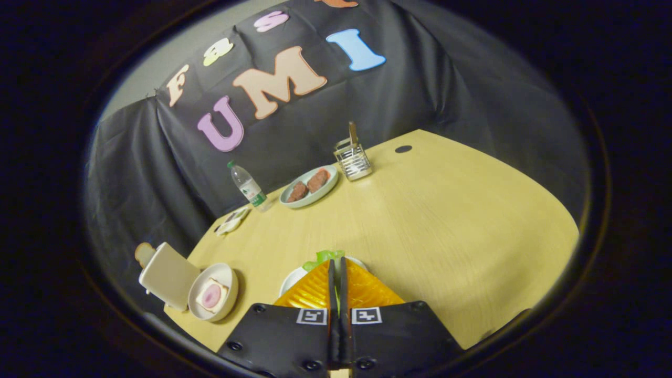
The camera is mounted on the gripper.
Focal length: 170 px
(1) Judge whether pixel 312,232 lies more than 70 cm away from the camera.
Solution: No.
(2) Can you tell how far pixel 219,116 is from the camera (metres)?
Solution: 0.687 m.
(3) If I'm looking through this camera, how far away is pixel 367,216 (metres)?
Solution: 0.327 m.
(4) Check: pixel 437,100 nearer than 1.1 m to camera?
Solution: Yes.
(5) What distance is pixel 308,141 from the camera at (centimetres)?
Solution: 77.8 cm.
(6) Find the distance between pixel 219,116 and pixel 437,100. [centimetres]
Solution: 110.8 cm.
